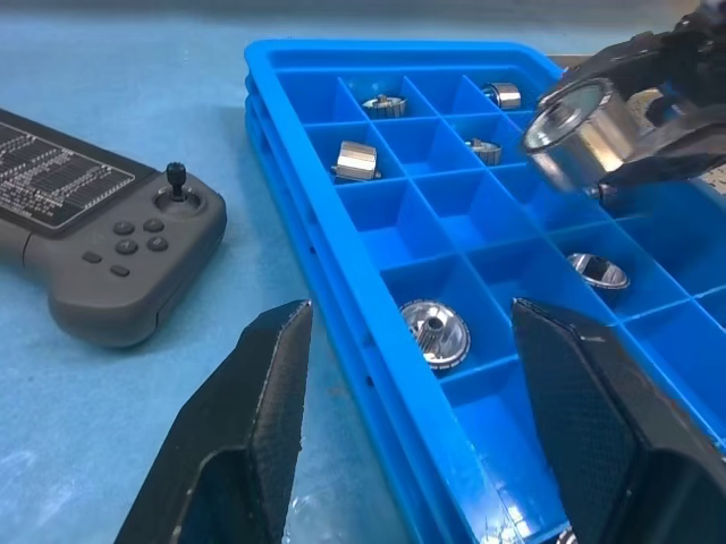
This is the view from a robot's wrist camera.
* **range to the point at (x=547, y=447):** 8.5 centimetres
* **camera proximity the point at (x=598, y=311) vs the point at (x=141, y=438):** the point at (x=141, y=438)
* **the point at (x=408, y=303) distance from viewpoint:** 20.3 centimetres
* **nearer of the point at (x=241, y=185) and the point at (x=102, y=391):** the point at (x=102, y=391)
